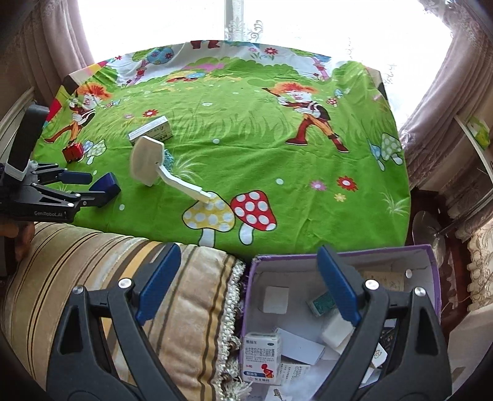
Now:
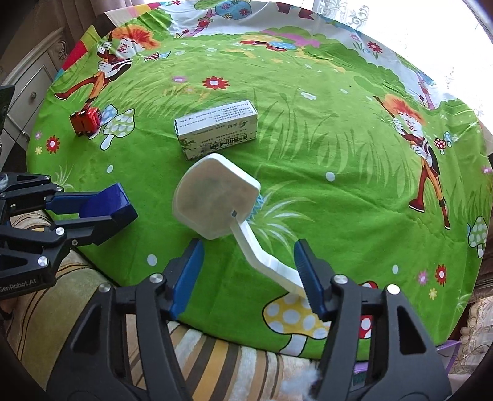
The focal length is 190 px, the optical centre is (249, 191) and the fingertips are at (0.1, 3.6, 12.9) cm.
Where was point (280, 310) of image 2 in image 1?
[192, 214]
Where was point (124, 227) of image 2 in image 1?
[113, 197]
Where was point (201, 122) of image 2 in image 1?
[140, 132]
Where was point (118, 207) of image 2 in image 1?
[108, 186]
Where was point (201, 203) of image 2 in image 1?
[142, 165]
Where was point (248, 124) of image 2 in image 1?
[165, 127]
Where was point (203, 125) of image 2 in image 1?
[141, 133]
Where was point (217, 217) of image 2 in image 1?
[150, 170]
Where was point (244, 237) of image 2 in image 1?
[163, 173]
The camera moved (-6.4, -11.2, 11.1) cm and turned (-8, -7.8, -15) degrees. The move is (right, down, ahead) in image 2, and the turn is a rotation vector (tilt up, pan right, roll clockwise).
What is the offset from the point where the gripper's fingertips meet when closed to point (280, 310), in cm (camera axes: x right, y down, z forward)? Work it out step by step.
Match in image 1: (192, 214)
Lens distortion: too large to triangulate
Depth ≈ 12.6 cm
Right of the camera ≈ 2.4 cm
Down from the camera ≈ 9.2 cm
From the fingertips = (right, down, depth) - fingertips = (2.4, 9.2, 12.6) - (0.1, 3.6, 12.9) = (2.3, 5.6, -0.3) cm
Between the fingers? no
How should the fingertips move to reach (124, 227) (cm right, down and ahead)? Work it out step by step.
Match in image 1: (113, 197)
Lens distortion: too large to triangulate
Depth ≈ 13.2 cm
Right of the camera ≈ -10.5 cm
Down from the camera ≈ 3.0 cm
From the fingertips = (right, down, depth) - fingertips = (-10.5, 3.0, 13.2) - (0.1, 3.6, 12.9) = (-10.6, -0.6, 0.3) cm
Between the fingers? no
